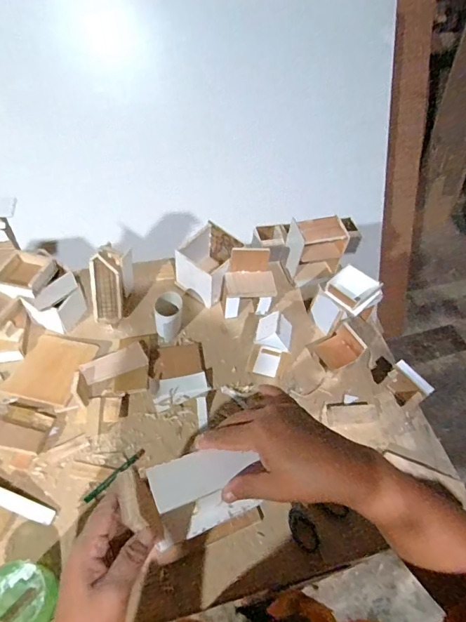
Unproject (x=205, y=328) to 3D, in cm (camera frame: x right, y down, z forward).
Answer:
(-4.6, 2.9, 66.5)

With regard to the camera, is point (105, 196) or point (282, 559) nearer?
point (282, 559)

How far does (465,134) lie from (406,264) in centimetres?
101.8

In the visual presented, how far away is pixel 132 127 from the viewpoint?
3.330ft

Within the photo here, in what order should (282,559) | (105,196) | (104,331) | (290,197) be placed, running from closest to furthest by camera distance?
(282,559)
(104,331)
(105,196)
(290,197)

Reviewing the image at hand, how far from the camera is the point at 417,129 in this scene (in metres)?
1.441

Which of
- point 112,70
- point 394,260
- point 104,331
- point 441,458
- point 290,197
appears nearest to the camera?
point 441,458

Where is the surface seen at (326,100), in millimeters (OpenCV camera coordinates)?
(265, -597, 1145)

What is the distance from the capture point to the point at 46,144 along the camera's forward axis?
95.6 cm

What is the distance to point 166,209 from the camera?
112.0 cm

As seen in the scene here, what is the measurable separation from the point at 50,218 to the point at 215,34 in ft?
2.030

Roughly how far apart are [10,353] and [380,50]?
1.198 meters

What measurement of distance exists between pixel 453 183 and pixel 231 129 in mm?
1855

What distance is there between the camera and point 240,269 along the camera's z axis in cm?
64.0

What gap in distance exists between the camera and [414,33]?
130.8 centimetres

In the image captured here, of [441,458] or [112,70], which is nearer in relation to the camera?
[441,458]

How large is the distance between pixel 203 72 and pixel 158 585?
1099mm

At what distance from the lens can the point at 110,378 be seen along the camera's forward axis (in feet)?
1.900

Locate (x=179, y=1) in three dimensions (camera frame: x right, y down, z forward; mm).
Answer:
(-124, -715, 934)

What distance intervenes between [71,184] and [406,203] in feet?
4.033

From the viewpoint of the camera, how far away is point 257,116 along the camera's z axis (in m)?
1.120

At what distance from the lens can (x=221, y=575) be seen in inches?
18.00

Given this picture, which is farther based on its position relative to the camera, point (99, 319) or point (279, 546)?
point (99, 319)
